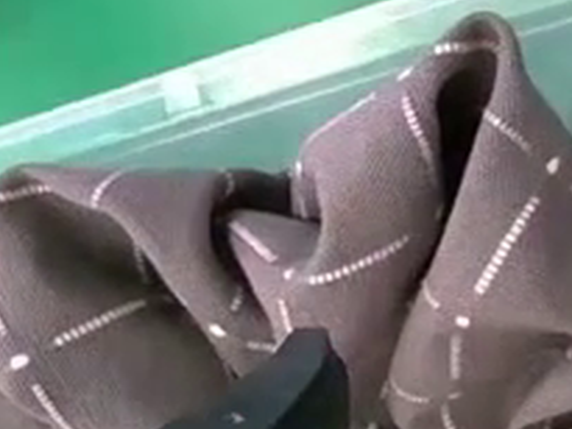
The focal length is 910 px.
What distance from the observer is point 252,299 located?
189 millimetres

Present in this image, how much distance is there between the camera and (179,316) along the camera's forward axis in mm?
196

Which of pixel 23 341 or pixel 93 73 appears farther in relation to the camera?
pixel 93 73

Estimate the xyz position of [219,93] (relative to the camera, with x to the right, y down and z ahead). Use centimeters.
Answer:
(-1.2, -2.4, 18.4)

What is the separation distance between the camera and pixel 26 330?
18.6cm

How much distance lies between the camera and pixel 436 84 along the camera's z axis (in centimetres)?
15.4

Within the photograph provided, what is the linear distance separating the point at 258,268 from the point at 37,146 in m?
0.058

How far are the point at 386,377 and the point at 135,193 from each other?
6.3 cm

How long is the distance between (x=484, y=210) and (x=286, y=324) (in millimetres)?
46

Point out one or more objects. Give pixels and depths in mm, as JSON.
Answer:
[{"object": "pale check", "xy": [506, 293], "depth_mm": 152}]

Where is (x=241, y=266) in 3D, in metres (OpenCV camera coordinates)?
(-0.008, 0.010, 0.187)

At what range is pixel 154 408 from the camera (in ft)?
0.627

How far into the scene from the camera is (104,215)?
19.2cm

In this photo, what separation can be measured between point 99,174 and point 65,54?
211mm

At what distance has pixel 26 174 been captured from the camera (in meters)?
0.192

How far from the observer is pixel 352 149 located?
161 mm
